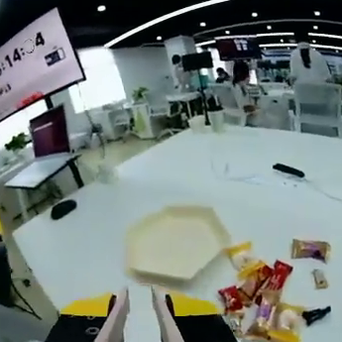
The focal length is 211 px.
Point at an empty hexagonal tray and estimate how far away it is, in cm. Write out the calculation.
Pixel: (174, 242)
Endpoints: (126, 274), (219, 217)
Apparent span = sqrt((219 - 126)^2 + (274 - 217)^2) = 109 px
Real span: about 22.3 cm
Distance from the camera = focal length * real span / apparent span = 211 * 22.3 / 109 = 43.2 cm
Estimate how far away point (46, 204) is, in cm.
271.2
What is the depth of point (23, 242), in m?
0.581
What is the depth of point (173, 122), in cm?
403.2
